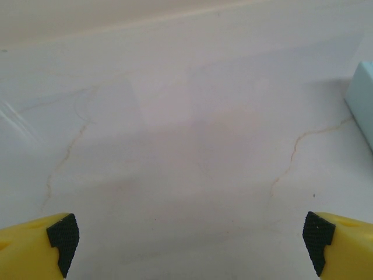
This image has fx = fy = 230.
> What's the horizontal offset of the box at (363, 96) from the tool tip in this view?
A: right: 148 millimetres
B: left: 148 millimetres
A
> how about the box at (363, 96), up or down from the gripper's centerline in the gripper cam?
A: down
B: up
B
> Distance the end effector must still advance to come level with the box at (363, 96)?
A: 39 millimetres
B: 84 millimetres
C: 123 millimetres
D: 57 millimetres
C
